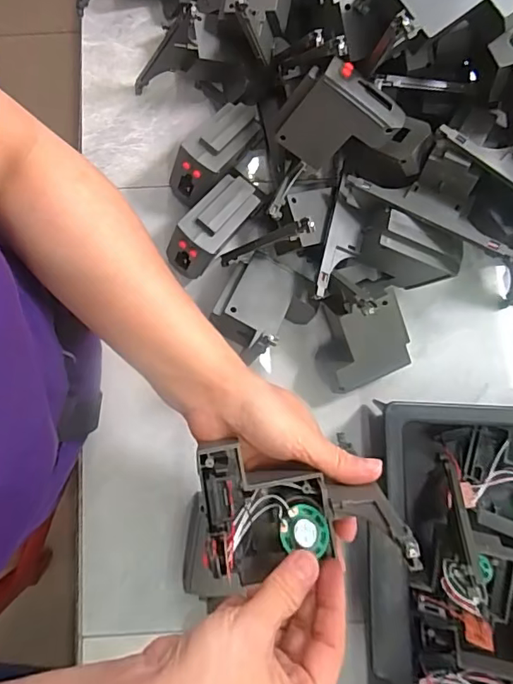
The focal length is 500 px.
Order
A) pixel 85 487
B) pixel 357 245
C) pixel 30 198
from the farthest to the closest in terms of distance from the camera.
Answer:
pixel 85 487 → pixel 357 245 → pixel 30 198

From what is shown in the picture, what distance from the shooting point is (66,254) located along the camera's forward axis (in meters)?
0.289

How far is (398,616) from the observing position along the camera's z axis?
458 millimetres

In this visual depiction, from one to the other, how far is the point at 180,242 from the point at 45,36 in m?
1.227

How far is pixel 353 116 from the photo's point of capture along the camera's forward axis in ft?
1.195

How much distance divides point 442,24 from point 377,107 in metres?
0.071

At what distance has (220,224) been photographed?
0.410 meters

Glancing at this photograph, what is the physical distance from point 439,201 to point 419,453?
0.775ft

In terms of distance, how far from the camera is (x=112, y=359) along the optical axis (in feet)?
1.546

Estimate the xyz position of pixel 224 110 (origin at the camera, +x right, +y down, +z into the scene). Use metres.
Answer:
(-0.029, -0.214, 0.418)

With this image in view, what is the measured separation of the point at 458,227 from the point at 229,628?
310mm

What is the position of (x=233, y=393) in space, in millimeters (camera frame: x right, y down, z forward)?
(-16, 25, 326)

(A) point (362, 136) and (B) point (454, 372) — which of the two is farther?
(B) point (454, 372)

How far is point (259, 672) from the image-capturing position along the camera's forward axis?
28.5 centimetres

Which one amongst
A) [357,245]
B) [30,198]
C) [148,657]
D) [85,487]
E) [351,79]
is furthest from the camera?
[85,487]

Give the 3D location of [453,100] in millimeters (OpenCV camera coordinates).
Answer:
(170, -213, 410)

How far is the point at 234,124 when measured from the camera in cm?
40.9

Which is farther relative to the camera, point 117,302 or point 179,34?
point 179,34

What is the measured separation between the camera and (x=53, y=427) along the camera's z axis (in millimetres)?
312

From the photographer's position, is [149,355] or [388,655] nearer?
[149,355]

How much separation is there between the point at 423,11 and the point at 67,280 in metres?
0.302

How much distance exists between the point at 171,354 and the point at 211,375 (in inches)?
1.13

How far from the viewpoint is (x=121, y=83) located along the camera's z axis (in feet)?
1.516
